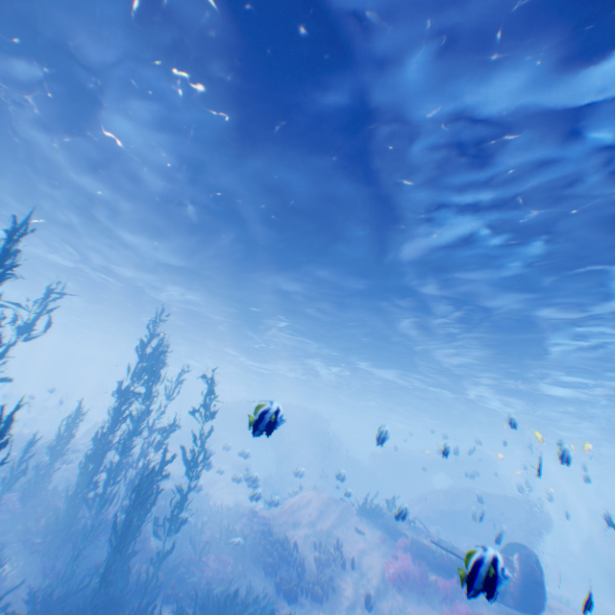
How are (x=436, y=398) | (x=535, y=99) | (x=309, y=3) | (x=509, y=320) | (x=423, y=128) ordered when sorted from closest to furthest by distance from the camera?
1. (x=309, y=3)
2. (x=535, y=99)
3. (x=423, y=128)
4. (x=509, y=320)
5. (x=436, y=398)

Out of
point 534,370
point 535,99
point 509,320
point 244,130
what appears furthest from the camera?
point 534,370

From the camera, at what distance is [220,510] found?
62.0 feet

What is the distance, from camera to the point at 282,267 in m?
14.4

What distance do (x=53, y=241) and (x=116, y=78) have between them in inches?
563

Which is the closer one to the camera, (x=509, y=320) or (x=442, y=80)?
(x=442, y=80)

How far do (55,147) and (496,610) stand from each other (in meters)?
22.1

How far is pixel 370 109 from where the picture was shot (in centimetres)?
697

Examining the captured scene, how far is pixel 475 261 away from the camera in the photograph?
35.5 ft

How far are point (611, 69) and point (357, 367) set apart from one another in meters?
23.5

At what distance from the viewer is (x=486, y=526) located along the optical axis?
893 inches

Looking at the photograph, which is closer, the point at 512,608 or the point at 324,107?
the point at 324,107

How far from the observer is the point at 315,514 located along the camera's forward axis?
596 inches

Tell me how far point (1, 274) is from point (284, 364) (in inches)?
1080

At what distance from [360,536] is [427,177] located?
50.9 feet

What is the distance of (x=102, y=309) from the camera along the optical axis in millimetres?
29844

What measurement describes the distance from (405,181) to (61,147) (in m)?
11.5

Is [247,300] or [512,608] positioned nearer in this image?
[512,608]

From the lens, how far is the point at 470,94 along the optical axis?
6.26 meters

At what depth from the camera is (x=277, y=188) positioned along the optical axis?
988 cm

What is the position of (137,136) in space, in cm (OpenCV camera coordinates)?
(-513, -516, 930)

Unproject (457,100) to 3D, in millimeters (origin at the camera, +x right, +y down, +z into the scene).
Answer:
(3133, -4314, 6406)

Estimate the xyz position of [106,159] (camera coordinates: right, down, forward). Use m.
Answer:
(-6.91, -5.06, 10.55)
